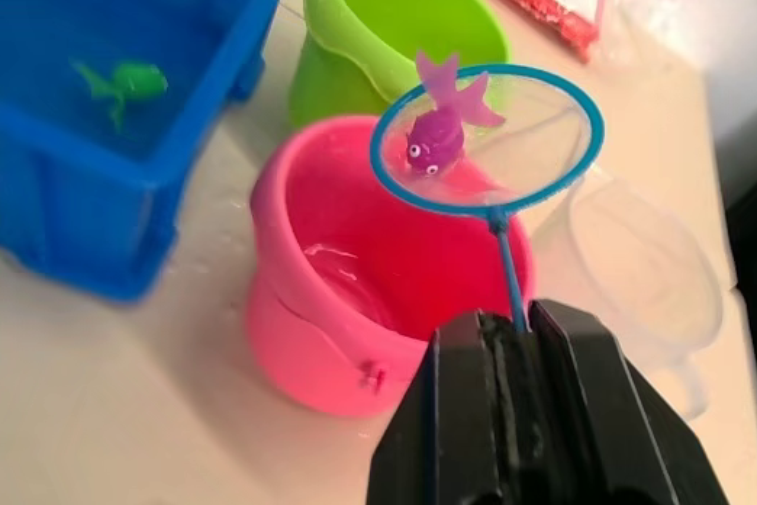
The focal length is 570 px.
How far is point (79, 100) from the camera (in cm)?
24.6
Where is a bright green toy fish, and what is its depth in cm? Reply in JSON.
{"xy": [135, 80], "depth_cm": 25.4}
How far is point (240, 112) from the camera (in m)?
0.30
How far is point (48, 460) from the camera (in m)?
0.20
